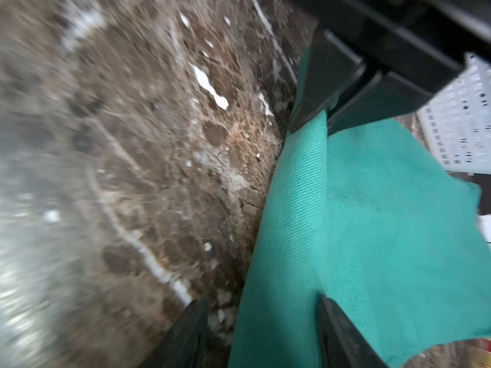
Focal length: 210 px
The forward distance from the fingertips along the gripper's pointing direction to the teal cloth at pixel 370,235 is 82mm.
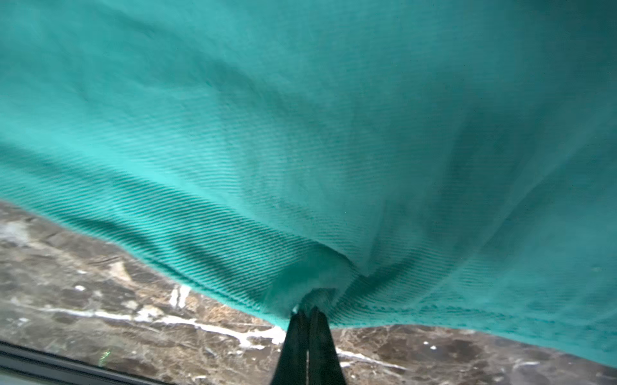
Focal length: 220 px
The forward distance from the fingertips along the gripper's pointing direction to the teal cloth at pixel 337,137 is 13mm.
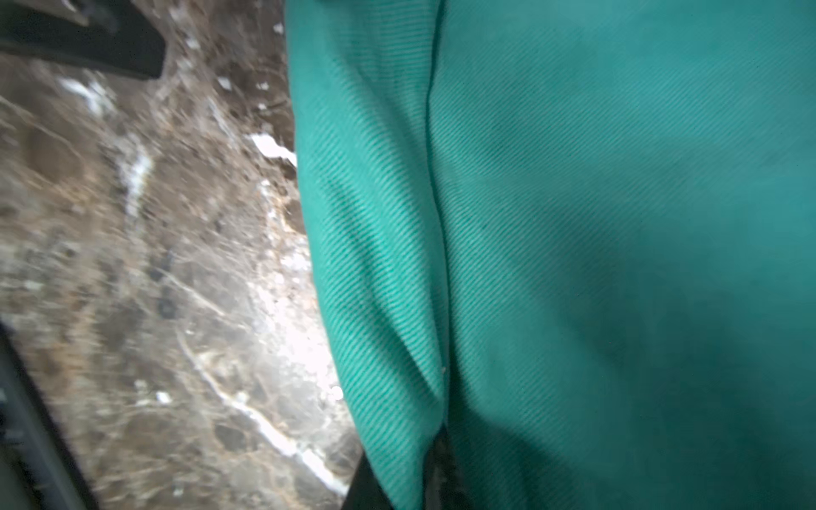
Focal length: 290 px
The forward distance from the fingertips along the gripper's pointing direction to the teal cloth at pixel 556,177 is 34mm.
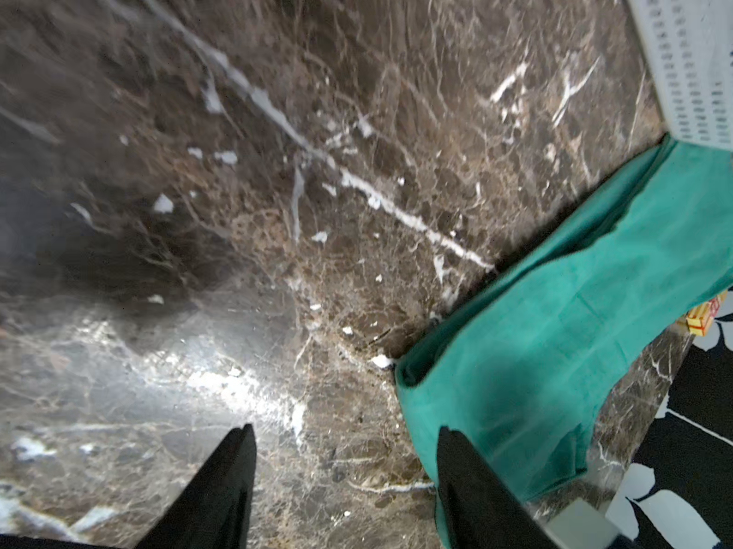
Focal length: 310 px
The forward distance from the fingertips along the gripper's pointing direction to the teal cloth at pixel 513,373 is 130mm.
